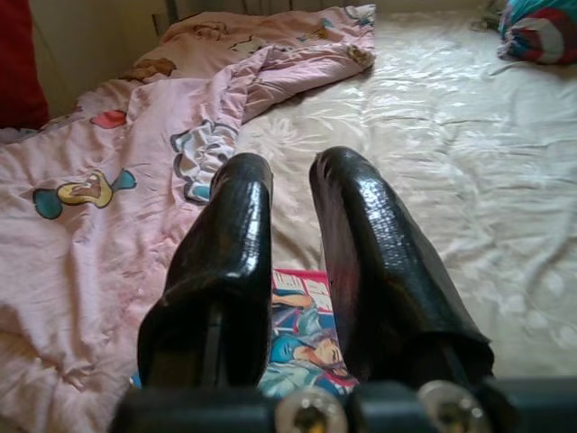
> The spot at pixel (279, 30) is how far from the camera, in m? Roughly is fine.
Approx. 1.14 m
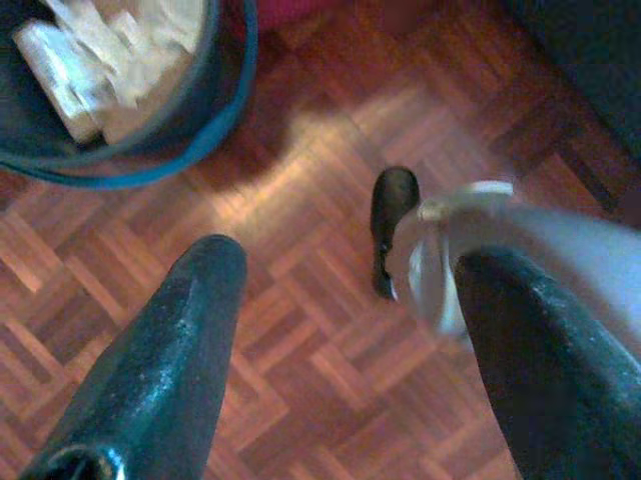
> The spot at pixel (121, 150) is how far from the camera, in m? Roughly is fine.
Approx. 0.35 m
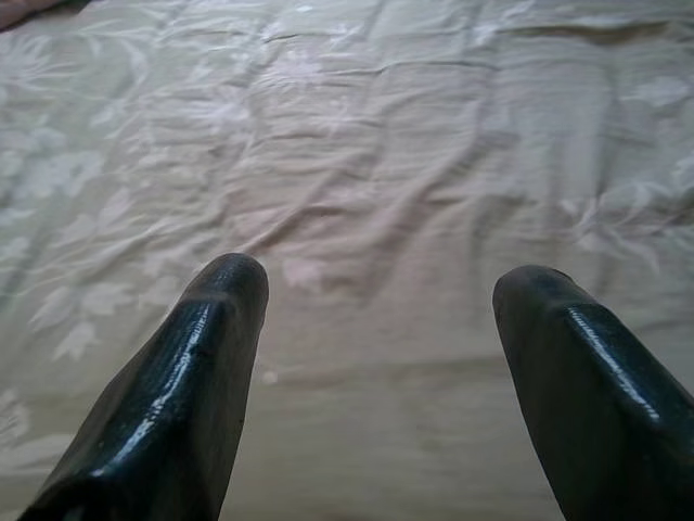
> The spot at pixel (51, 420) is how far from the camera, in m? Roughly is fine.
Approx. 0.28 m
